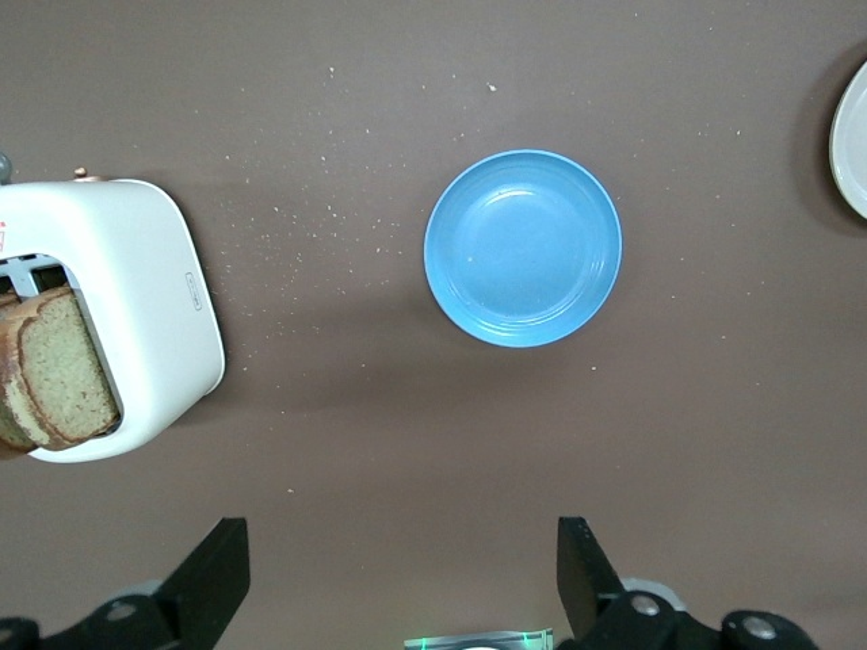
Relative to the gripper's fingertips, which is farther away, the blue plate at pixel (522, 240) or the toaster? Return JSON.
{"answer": "blue plate"}
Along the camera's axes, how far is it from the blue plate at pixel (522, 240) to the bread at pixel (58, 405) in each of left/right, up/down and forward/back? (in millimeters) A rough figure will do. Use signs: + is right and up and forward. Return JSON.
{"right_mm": -348, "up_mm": -144, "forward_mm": -179}
